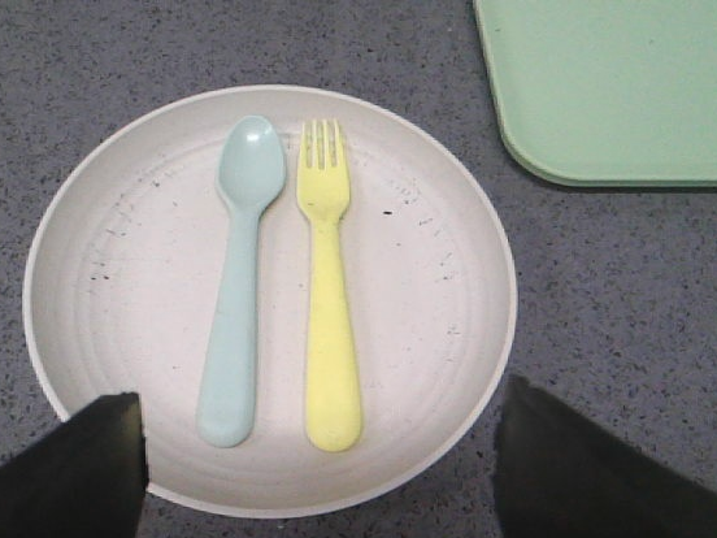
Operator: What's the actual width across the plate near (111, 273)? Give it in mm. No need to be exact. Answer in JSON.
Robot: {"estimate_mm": 193}
